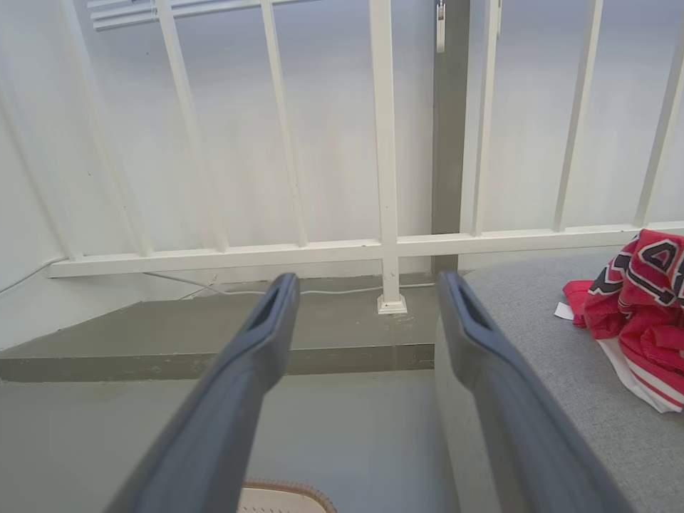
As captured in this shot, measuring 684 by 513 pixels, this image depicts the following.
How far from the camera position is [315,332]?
0.842 metres

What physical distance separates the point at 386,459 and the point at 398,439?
0.045m

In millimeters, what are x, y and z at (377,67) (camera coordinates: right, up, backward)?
(68, 364, -662)

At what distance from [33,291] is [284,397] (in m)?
0.711

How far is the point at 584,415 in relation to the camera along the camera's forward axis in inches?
10.73

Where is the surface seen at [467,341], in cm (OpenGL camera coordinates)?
(3.1, -2.1, -8.4)

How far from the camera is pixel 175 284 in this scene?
3.561 feet

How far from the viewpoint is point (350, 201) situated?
104.7 cm

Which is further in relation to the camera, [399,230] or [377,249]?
[399,230]

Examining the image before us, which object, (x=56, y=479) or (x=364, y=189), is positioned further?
(x=364, y=189)

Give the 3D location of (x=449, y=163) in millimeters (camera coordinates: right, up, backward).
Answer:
(289, 250, -924)

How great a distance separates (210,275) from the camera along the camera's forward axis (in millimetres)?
1124

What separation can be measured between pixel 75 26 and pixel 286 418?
89.7cm

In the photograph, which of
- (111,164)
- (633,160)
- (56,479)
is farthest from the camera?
(633,160)

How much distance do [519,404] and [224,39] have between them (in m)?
1.051

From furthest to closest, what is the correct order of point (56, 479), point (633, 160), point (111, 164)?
point (633, 160) → point (111, 164) → point (56, 479)

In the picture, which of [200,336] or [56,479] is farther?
[200,336]

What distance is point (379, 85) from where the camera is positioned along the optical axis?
67.8 cm

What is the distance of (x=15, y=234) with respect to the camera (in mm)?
832

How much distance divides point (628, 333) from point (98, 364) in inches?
40.24

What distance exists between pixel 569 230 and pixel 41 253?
4.231 feet

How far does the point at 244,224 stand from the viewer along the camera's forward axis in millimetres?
1099

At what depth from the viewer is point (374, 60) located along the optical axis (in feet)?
2.153
